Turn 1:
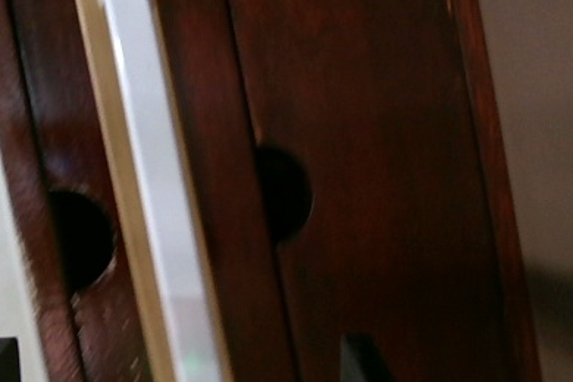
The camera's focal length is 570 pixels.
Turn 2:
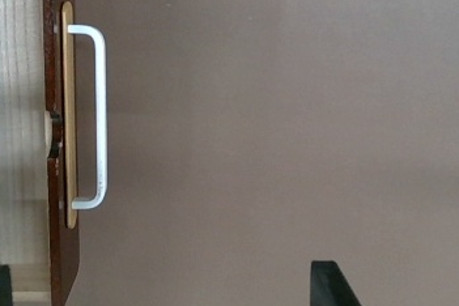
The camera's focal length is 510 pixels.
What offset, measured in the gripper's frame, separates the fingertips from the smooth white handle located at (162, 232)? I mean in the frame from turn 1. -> 0.6 centimetres left, then 1.7 centimetres up, then 2.6 centimetres forward
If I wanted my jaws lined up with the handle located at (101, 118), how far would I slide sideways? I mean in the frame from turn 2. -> 7.5 centimetres left
